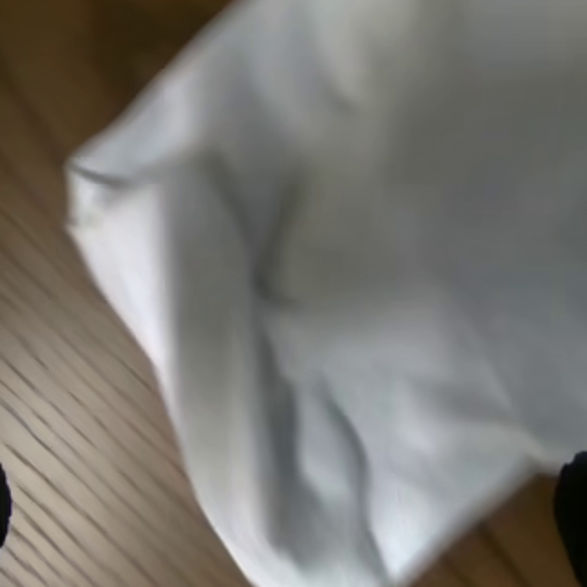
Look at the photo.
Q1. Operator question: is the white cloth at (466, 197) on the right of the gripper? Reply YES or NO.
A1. YES

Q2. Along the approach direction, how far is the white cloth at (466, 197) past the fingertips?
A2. 10.7 cm

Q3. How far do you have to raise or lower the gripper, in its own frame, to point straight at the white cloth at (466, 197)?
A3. 1.4 cm up

